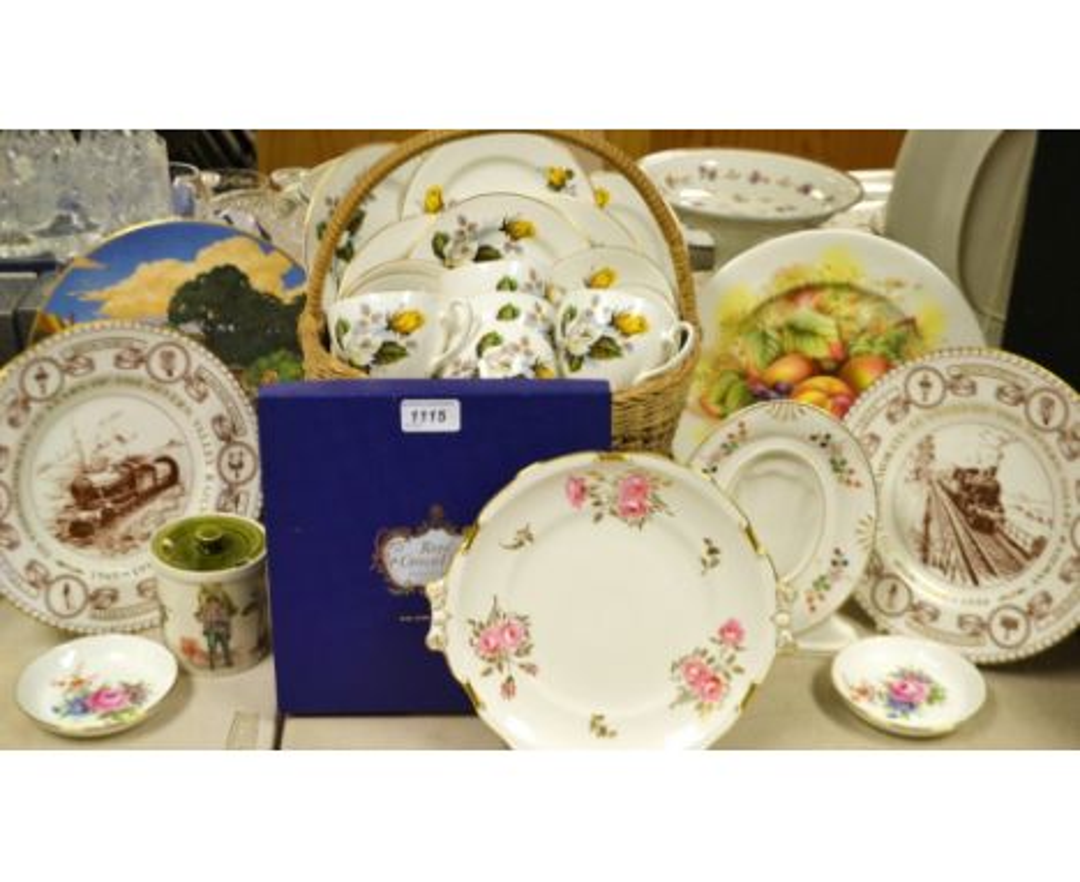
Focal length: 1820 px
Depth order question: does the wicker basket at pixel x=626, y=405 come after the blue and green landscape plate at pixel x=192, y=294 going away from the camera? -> No
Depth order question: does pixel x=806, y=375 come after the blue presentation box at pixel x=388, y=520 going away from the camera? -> Yes
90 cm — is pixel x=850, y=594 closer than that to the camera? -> No
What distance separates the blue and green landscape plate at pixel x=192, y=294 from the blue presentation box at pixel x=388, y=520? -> Roughly 34.9 cm.
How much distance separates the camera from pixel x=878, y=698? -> 146.0 cm.
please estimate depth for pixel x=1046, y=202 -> Estimated at 158.5 cm.
